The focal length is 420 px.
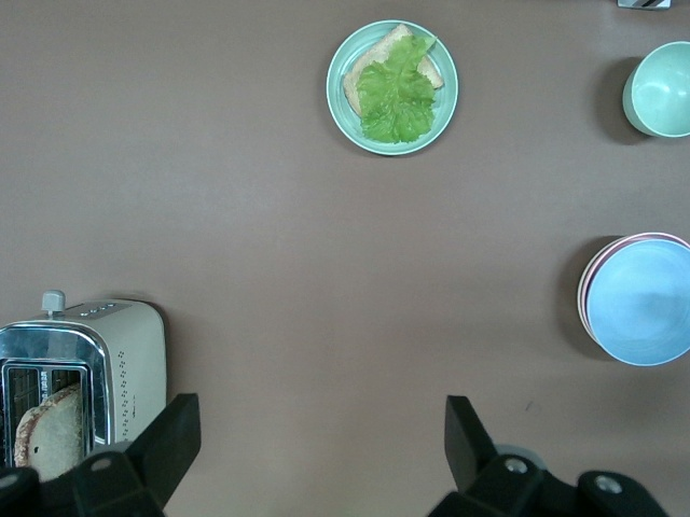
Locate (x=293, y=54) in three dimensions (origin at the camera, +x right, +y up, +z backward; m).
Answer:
(-0.084, 0.323, -0.643)

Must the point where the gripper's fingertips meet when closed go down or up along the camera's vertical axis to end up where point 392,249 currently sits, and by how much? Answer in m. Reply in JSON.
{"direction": "up", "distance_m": 0.084}

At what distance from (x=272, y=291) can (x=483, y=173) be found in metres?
0.386

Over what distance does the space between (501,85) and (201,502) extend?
0.845m

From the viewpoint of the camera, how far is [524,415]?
2.290ft

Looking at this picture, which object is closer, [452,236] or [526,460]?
[526,460]

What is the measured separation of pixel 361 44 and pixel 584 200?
1.409 ft

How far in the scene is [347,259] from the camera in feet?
2.200

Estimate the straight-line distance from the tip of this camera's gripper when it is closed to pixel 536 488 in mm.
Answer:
87

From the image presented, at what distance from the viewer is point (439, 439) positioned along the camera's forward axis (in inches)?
27.54

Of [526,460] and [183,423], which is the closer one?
[526,460]

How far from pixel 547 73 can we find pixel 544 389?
51.1 centimetres

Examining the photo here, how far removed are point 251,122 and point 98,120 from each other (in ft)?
0.785

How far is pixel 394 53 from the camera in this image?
612 mm

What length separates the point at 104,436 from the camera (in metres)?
0.512

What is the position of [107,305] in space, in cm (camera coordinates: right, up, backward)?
(-36.2, -6.3, -62.3)

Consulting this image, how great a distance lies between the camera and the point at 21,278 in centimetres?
66.7

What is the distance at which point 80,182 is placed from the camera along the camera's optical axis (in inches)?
25.79

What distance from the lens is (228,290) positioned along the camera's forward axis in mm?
673

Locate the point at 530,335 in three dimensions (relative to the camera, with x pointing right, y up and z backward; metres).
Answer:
(0.301, -0.119, -0.686)

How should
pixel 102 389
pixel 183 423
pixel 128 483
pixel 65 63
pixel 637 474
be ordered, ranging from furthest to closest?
pixel 637 474
pixel 65 63
pixel 102 389
pixel 183 423
pixel 128 483

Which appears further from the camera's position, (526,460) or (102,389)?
(102,389)

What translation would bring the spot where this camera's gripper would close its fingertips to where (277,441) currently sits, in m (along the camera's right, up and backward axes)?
(-0.108, -0.236, -0.532)

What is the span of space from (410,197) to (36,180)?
0.592 metres

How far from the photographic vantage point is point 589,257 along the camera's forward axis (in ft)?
2.218

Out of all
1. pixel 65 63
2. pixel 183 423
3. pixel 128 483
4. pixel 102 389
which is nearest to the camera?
pixel 128 483

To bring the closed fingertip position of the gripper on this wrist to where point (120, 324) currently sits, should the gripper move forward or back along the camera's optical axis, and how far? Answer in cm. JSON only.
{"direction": "forward", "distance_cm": 39.4}
